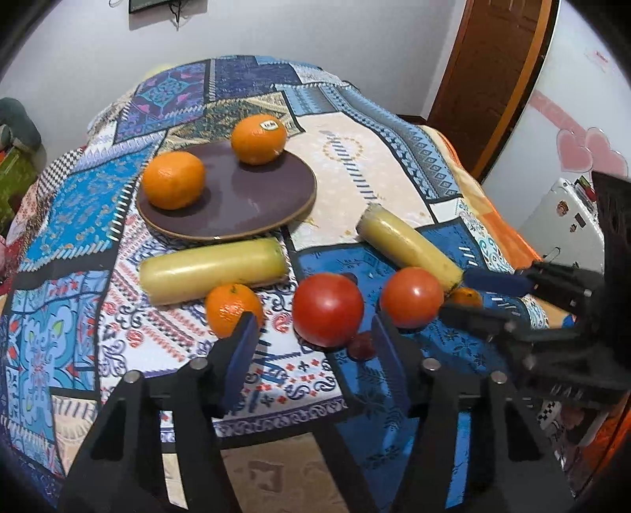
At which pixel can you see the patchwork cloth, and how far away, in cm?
(355, 166), 28.8 cm
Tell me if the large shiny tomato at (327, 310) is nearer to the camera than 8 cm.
no
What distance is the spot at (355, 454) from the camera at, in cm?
The spot at (355, 454) has a depth from the camera of 10.1 cm.
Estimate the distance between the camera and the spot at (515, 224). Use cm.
The spot at (515, 224) is at a depth of 97.1 cm.
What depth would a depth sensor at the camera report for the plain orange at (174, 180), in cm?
The plain orange at (174, 180) appears at a camera distance of 17.8 cm.
